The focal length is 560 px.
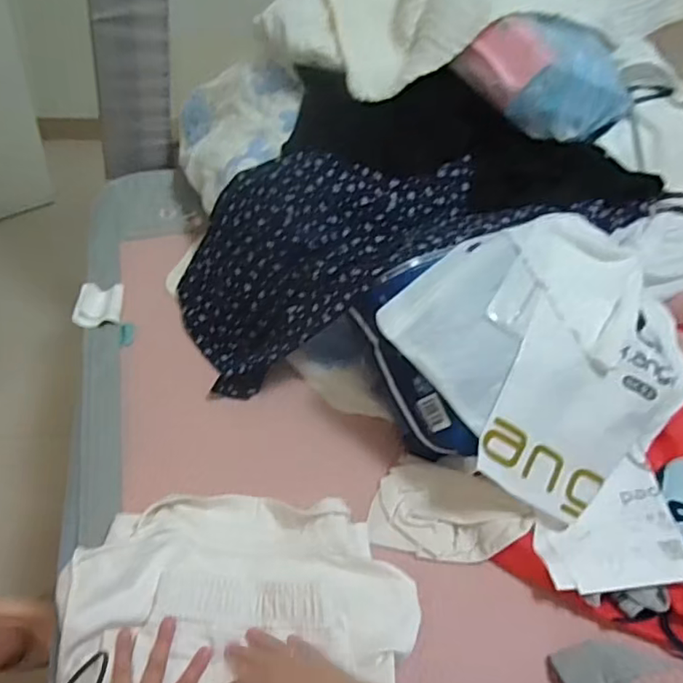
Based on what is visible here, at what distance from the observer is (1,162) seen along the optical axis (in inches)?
63.39

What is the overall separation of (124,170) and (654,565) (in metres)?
0.977

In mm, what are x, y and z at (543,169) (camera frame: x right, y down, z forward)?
(233, -201, 787)

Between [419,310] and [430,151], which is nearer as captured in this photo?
[419,310]

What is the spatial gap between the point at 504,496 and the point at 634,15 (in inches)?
29.75

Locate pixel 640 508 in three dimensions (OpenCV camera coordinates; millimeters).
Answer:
(323, 193, 687)

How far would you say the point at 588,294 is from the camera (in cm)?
68.6

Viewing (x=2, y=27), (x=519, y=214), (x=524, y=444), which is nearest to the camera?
(x=524, y=444)

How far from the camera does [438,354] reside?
623 millimetres

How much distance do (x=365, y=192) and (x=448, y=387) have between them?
0.951 feet

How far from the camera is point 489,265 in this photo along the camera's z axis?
0.670m

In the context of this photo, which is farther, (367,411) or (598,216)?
(598,216)

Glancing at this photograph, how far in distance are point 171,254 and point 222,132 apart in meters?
0.190

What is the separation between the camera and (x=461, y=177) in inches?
31.20

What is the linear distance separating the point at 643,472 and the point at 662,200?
381mm

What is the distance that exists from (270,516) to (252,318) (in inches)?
10.15

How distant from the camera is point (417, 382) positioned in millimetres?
636

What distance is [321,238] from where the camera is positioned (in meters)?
0.730

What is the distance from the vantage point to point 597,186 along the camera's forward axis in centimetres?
83.6

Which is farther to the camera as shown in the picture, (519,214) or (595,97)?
(595,97)

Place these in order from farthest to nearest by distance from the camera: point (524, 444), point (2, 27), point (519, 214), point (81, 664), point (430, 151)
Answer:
point (2, 27) > point (430, 151) > point (519, 214) > point (524, 444) > point (81, 664)

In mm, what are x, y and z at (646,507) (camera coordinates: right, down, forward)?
(330, 192, 689)

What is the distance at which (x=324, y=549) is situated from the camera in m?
0.580
